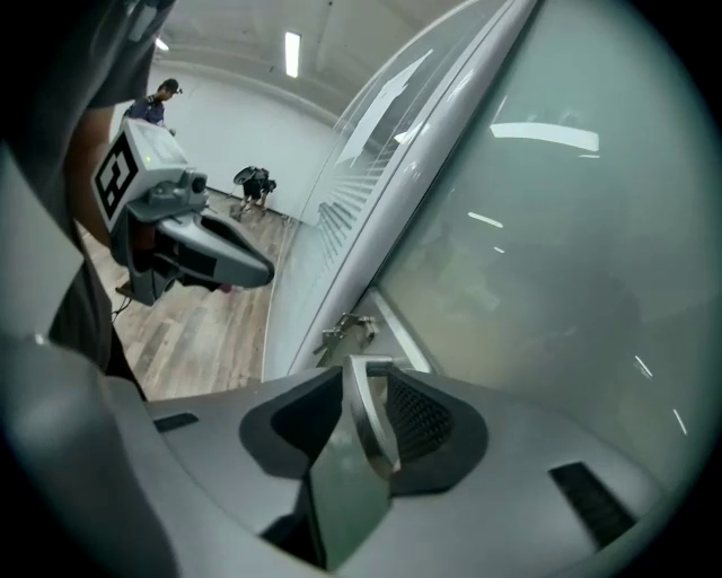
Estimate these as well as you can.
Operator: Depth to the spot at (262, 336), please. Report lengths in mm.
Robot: Roughly 1244 millimetres from the viewpoint.
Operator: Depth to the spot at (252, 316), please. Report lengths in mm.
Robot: Roughly 1337 millimetres from the viewpoint.
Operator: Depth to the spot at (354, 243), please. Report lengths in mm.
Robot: Roughly 250 millimetres from the viewpoint.
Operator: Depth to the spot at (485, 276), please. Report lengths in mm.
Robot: Roughly 133 millimetres from the viewpoint.
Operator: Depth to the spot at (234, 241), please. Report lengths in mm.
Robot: Roughly 152 millimetres from the viewpoint.
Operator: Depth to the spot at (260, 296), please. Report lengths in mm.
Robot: Roughly 1582 millimetres from the viewpoint.
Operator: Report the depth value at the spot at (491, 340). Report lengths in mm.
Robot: The depth is 117 millimetres.
